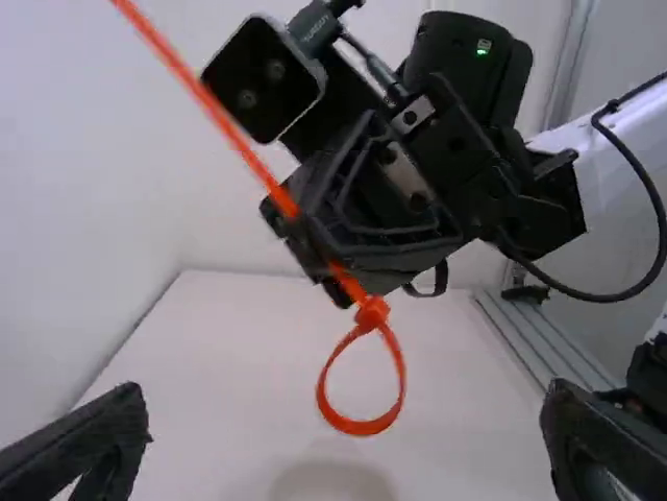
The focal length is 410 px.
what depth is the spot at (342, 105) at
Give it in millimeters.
about 198mm

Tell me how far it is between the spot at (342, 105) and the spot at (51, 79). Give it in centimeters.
about 46.3cm

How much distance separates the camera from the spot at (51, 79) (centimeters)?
about 47.6cm

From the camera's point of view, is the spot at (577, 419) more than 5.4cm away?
yes

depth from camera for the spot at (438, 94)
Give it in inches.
about 6.9in

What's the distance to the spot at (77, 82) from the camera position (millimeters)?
about 525mm

